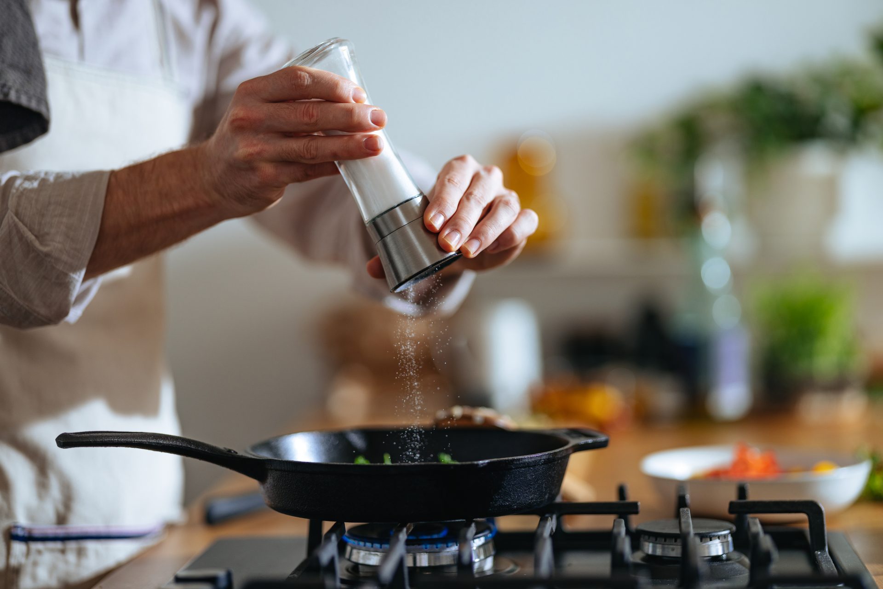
Determine the length of the salt grinder.
[1] 2.3 cm
[2] 20.0 cm
[3] 4.7 cm
[4] 9.7 cm
[2]
Please tell me how long the cast iron skillet is.
[1] 101.2 cm
[2] 65.3 cm
[3] 42.1 cm
[3]
what length is the white bowl
[1] 20.8 cm
[2] 11.9 cm
[1]
